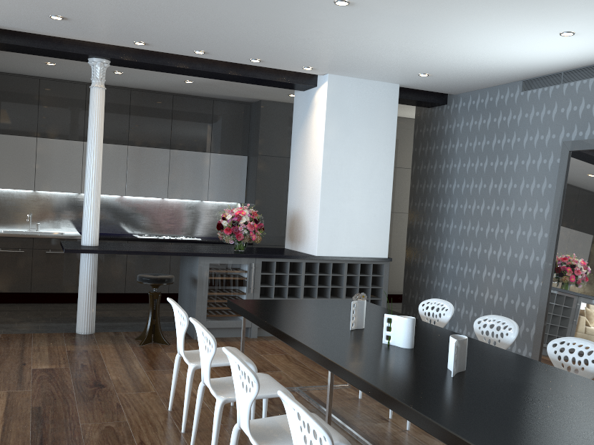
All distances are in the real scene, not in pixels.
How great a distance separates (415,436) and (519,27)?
3178 mm

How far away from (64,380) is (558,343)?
3655 millimetres

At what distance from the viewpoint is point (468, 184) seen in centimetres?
765

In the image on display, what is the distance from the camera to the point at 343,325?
13.8 feet

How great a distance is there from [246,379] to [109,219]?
6872mm

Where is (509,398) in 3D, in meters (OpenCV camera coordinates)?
(0.93, 0.77, 2.78)

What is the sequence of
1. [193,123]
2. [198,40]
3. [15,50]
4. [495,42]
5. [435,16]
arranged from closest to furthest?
1. [435,16]
2. [495,42]
3. [198,40]
4. [15,50]
5. [193,123]

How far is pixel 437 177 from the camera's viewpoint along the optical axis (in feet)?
27.0

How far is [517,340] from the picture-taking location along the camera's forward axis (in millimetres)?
6768

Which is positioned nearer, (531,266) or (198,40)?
(198,40)

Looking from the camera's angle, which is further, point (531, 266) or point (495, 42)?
point (531, 266)

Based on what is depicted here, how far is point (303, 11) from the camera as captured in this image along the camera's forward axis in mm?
4890

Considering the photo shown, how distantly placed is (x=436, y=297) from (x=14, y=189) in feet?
18.8

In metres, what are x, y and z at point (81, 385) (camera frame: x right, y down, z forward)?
(-1.68, 1.27, 4.93)

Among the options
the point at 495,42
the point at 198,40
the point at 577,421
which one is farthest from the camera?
the point at 198,40

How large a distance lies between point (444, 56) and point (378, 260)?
2.54m

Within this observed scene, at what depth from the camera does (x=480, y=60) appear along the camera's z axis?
20.0 feet

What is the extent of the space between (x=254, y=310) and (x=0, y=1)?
10.6ft

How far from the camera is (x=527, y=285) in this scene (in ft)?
21.8

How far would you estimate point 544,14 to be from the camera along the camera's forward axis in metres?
4.62

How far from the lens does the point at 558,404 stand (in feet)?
9.00

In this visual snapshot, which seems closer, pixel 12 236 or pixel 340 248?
pixel 340 248

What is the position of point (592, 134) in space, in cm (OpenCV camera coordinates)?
(277, -82, 599)
